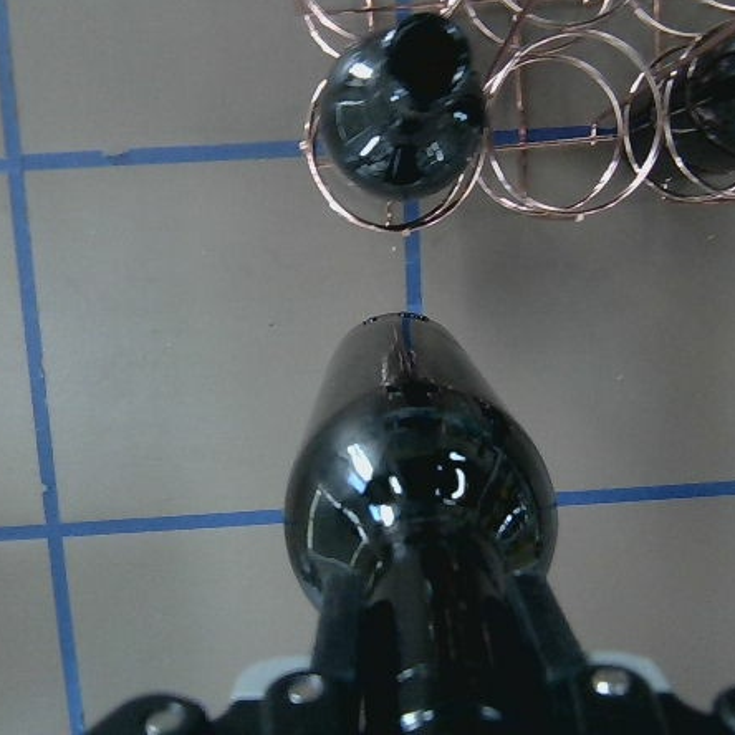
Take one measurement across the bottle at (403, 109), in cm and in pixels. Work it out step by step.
True size ~ 6.9 cm
Endpoints: (369, 37), (441, 188)
Size in pixels = sqrt((441 - 369)**2 + (188 - 37)**2) = 167 px
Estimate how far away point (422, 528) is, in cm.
16.9
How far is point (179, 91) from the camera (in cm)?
46.9
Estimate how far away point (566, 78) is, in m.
0.475
